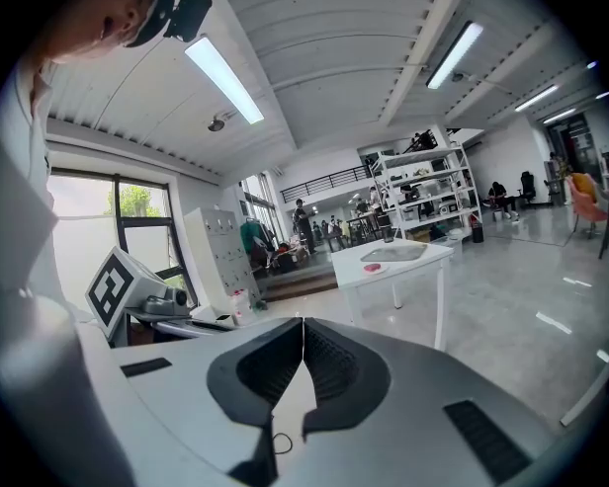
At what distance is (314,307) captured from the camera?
6.606ft

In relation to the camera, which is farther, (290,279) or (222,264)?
(290,279)

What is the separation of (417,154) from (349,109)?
146.1cm

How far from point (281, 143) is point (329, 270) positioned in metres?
2.795

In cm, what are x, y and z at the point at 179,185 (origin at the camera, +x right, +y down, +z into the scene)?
(-215.2, -101.1, 204.3)

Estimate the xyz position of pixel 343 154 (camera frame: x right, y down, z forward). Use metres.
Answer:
(1.302, -2.986, 4.500)

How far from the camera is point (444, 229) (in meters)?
2.361

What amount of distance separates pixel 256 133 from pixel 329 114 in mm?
1331

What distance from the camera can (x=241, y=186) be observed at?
170.25 inches

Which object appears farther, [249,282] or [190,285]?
[249,282]

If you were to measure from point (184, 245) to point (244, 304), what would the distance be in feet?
4.608

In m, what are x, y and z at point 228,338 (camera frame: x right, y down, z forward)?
(-0.041, 0.052, 0.068)

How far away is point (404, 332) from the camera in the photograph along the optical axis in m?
1.011

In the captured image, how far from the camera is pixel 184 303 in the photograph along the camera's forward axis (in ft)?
0.465

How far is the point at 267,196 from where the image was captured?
481.9 cm

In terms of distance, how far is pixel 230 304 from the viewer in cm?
195.8

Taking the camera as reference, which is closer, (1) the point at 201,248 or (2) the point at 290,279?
(1) the point at 201,248

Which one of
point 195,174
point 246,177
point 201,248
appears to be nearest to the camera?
point 201,248

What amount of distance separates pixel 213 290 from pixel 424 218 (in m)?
3.760

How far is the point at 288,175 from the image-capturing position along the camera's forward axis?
4.825 metres

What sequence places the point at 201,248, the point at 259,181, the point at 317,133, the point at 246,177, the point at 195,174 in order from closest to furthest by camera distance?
the point at 201,248
the point at 195,174
the point at 317,133
the point at 246,177
the point at 259,181

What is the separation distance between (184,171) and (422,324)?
388.3cm

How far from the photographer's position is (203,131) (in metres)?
1.678
